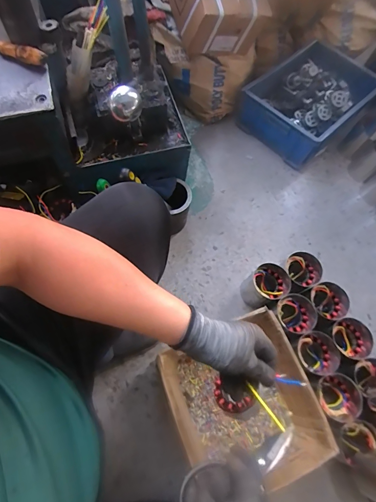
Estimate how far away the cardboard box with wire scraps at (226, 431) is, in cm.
69.7
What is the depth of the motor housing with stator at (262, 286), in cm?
82.8
